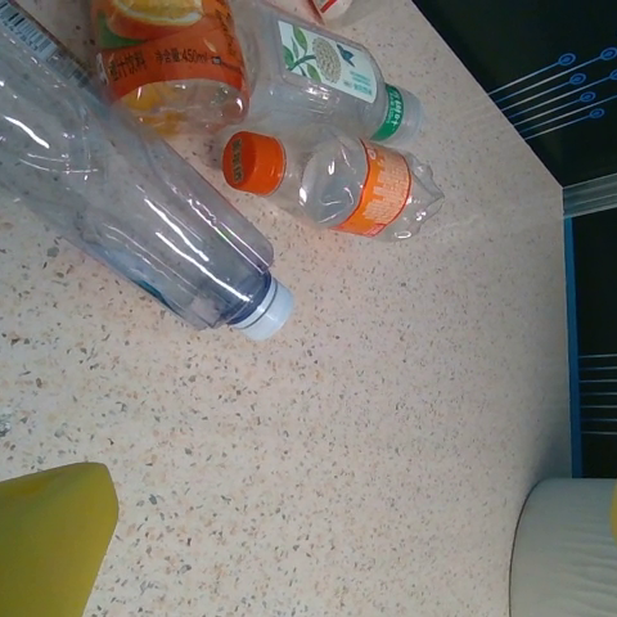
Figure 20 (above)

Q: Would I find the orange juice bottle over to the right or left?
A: left
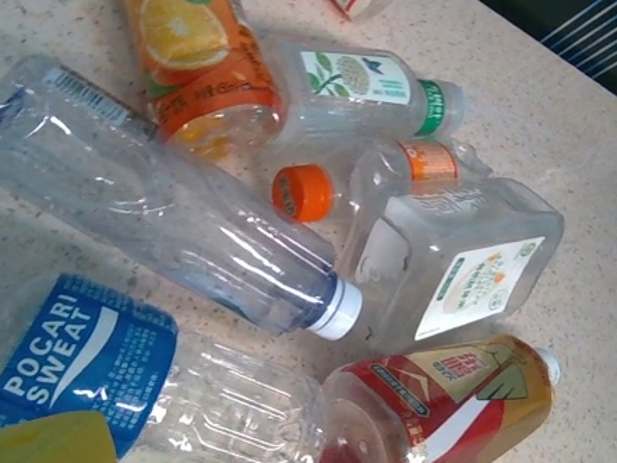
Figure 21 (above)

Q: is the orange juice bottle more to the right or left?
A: left
